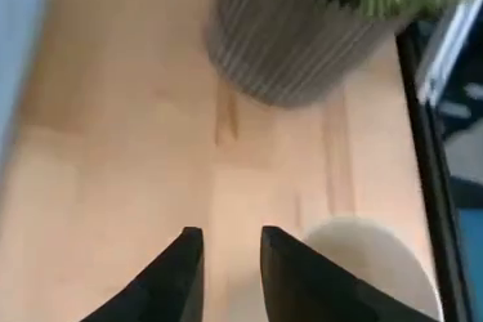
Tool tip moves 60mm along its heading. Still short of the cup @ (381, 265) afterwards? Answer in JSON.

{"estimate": true}

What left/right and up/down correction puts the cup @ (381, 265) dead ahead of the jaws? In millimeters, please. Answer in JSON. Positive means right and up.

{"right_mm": 83, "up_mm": -56}

